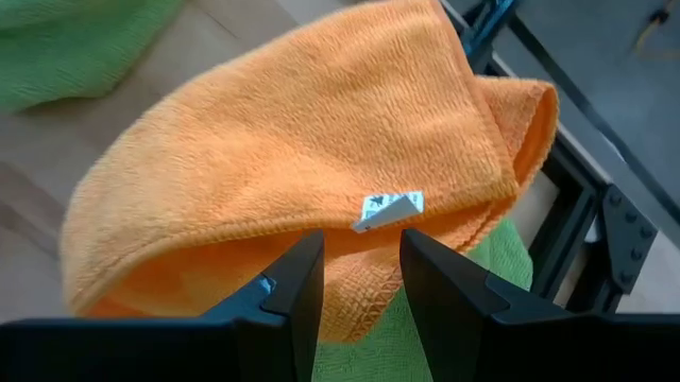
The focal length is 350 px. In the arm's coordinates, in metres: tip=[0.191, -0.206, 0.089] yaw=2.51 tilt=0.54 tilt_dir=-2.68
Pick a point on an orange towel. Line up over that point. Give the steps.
Orange towel: at (308, 159)
Where the gripper would land: (366, 247)
Gap right in the picture ≈ -0.014 m
Gap up in the picture ≈ 0.034 m
Picture right, in the arm's axes = (cos(yaw), sin(yaw)) = (cos(2.51), sin(2.51)) = (-0.807, 0.590)
Picture up, in the arm's axes = (-sin(yaw), cos(yaw)) = (-0.590, -0.807)
Move = gap right * picture right + gap up * picture up = -0.014 * (-0.807, 0.590) + 0.034 * (-0.590, -0.807) = (-0.009, -0.036) m
Target = tip + move = (0.191, -0.206) + (-0.009, -0.036) = (0.182, -0.242) m
Distance to move = sqrt((-0.009)^2 + (-0.036)^2) = 0.037 m
Lined up before the move (within 0.02 m)? 0.037 >= 0.02, so no
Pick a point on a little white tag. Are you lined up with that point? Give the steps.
Little white tag: at (387, 208)
Where the gripper would land: (366, 247)
Gap right in the picture ≈ 0.007 m
Gap up in the picture ≈ 0.014 m
Picture right, in the arm's axes = (cos(yaw), sin(yaw)) = (cos(2.51), sin(2.51)) = (-0.807, 0.590)
Picture up, in the arm's axes = (-sin(yaw), cos(yaw)) = (-0.590, -0.807)
Move = gap right * picture right + gap up * picture up = 0.007 * (-0.807, 0.590) + 0.014 * (-0.590, -0.807) = (-0.014, -0.007) m
Target = tip + move = (0.191, -0.206) + (-0.014, -0.007) = (0.177, -0.213) m
Distance to move = sqrt((-0.014)^2 + (-0.007)^2) = 0.016 m
Lined up (within 0.02 m)? 0.016 < 0.02, so yes
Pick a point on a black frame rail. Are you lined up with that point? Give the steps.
Black frame rail: at (552, 229)
Where the gripper would land: (366, 247)
Gap right in the picture ≈ 0.181 m
Gap up in the picture ≈ 0.006 m
Picture right, in the arm's axes = (cos(yaw), sin(yaw)) = (cos(2.51), sin(2.51)) = (-0.807, 0.590)
Picture up, in the arm's axes = (-sin(yaw), cos(yaw)) = (-0.590, -0.807)
Move = gap right * picture right + gap up * picture up = 0.181 * (-0.807, 0.590) + 0.006 * (-0.590, -0.807) = (-0.150, 0.102) m
Target = tip + move = (0.191, -0.206) + (-0.150, 0.102) = (0.041, -0.104) m
Distance to move = sqrt((-0.150)^2 + 0.102^2) = 0.181 m
Lined up (within 0.02 m)? 0.181 >= 0.02, so no
